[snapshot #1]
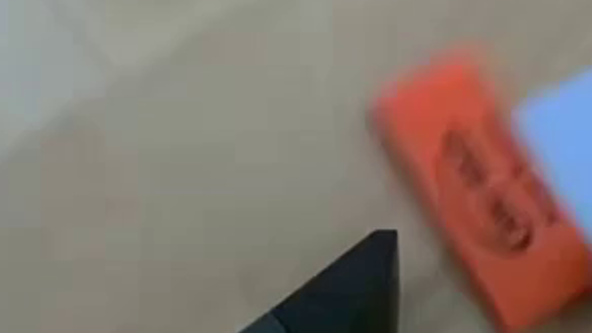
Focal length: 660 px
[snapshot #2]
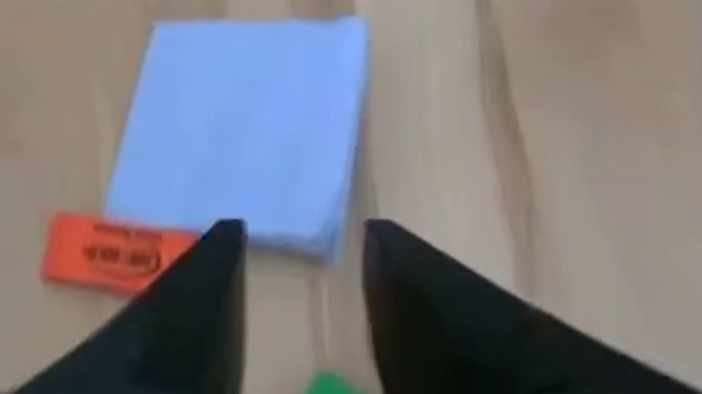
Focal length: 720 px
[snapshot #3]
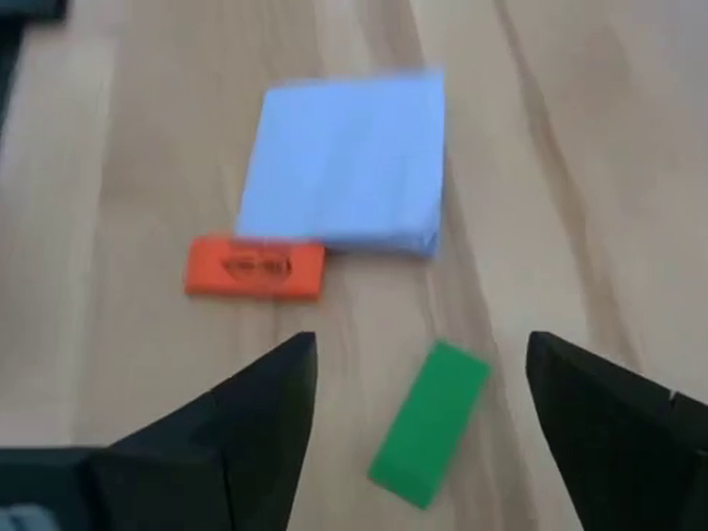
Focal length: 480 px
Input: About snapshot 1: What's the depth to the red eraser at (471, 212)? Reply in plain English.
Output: 111 mm or so.
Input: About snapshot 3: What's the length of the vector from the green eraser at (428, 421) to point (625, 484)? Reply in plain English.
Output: About 81 mm apart.
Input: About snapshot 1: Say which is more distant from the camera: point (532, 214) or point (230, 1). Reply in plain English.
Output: Point (230, 1) is deeper.
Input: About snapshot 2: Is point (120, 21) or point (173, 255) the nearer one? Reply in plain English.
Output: Point (173, 255) sits closer.
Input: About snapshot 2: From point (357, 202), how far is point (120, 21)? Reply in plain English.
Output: About 108 mm.
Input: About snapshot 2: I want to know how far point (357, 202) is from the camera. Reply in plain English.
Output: 227 mm.
